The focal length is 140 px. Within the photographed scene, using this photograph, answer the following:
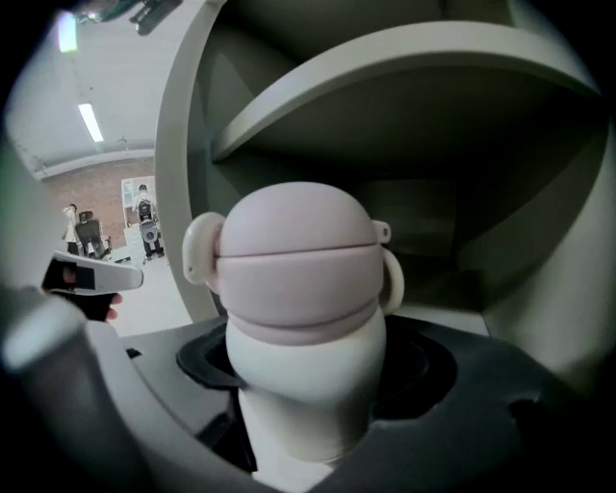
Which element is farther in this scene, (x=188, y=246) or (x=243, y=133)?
(x=243, y=133)

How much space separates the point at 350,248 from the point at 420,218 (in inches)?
14.07

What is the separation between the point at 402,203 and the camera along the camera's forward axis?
32.3 centimetres

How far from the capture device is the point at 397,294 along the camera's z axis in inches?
3.45

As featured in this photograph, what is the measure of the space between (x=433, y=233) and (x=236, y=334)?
41.5 centimetres

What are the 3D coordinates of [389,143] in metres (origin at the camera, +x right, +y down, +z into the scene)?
(0.100, -0.125, 0.149)

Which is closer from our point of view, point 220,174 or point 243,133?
point 243,133

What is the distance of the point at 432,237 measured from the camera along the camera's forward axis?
0.29m

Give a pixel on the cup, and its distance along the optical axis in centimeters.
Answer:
(300, 317), 5.5 centimeters

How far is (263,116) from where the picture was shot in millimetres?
72

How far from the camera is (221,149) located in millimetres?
106

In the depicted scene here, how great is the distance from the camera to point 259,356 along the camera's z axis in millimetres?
57

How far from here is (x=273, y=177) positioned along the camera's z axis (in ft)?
0.62

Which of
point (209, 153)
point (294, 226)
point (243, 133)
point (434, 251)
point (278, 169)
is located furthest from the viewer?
point (434, 251)

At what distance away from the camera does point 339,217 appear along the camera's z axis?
6.1 cm

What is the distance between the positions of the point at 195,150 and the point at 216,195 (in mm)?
52

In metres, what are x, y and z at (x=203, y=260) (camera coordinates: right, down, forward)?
(-0.055, 0.009, 0.065)

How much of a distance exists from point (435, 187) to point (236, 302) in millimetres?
423
